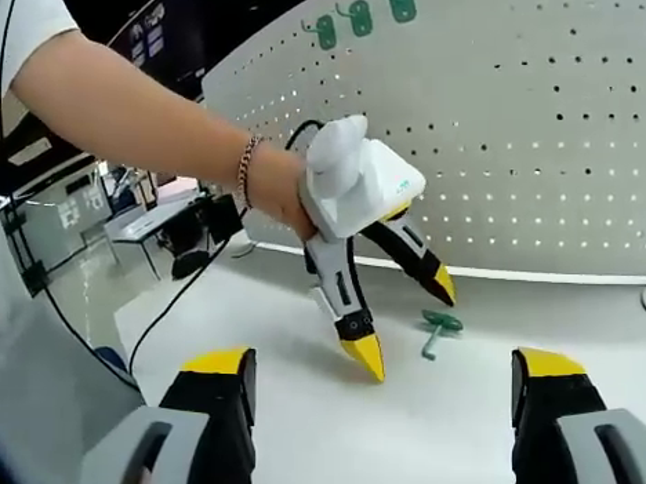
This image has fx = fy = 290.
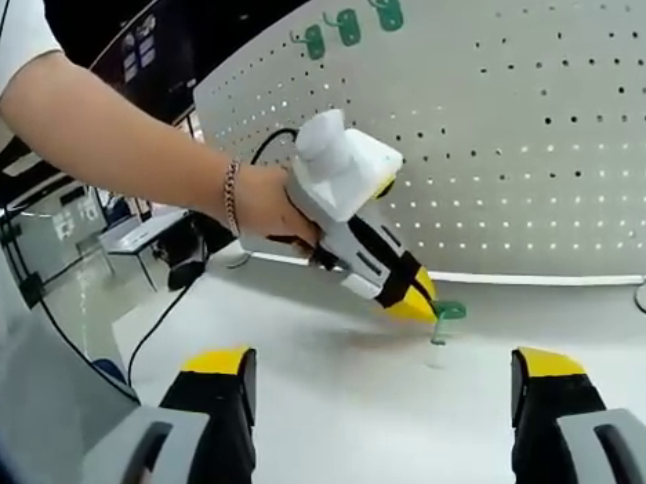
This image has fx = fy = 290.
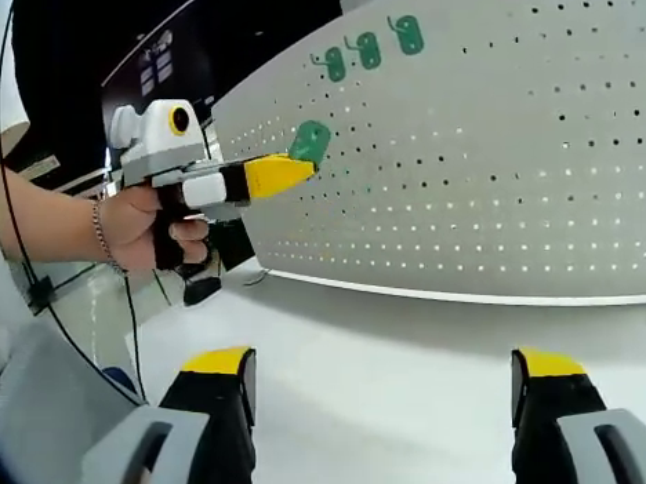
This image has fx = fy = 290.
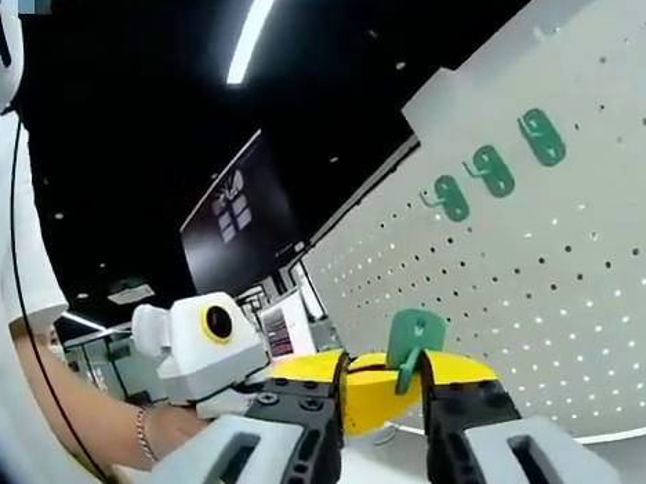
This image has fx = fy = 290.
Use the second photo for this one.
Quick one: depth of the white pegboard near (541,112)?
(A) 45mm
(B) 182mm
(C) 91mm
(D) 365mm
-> (B)
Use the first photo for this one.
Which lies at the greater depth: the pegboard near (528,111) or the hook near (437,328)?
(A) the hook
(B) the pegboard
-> (A)
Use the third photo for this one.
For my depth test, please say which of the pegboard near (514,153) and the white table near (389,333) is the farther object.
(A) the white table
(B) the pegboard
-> (A)
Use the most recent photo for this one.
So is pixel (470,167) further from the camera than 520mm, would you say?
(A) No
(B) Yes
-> (A)
